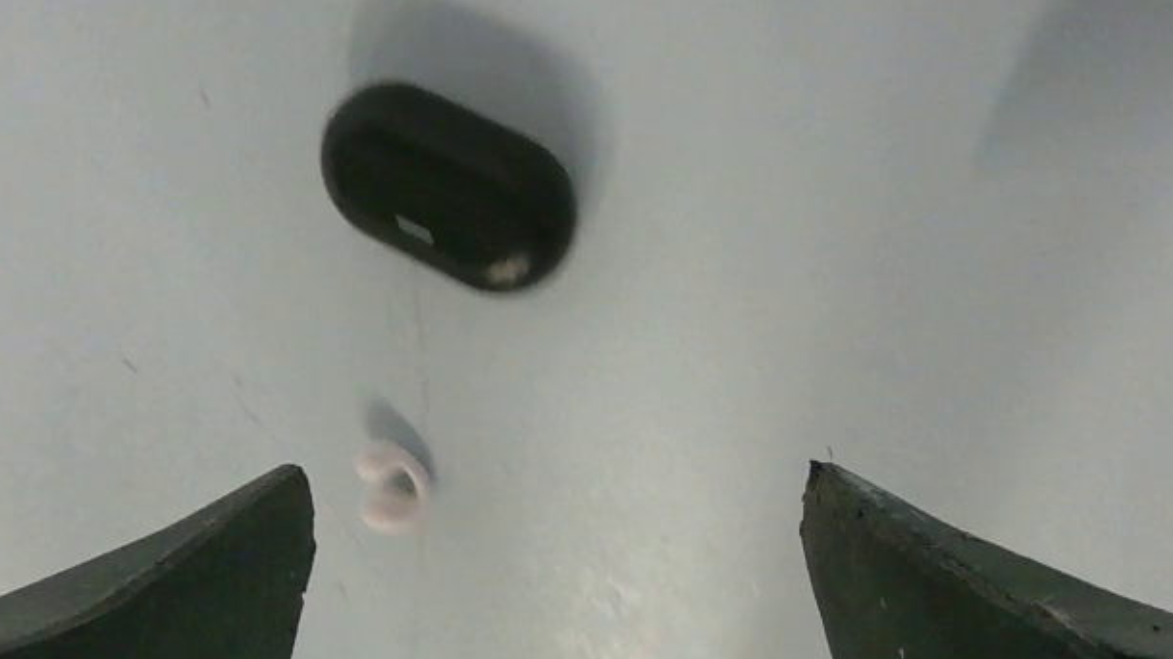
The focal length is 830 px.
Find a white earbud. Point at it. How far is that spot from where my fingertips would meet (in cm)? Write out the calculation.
Where the fingertips would meet: pixel (556, 480), depth ~ 14.9 cm
White earbud: pixel (391, 469), depth ~ 25.3 cm
Ahead = object depth - fingertip depth = 25.3 - 14.9 = 10.4 cm
Right of the fingertips ~ -5.1 cm
Down from the fingertips ~ 0.9 cm
Straight-line distance = sqrt(ahead**2 + right**2 + down**2) = sqrt(10.4**2 + (-5.1)**2 + 0.9**2) = 11.6 cm
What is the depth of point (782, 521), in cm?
21.5
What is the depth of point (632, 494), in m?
0.229
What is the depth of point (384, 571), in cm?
28.3
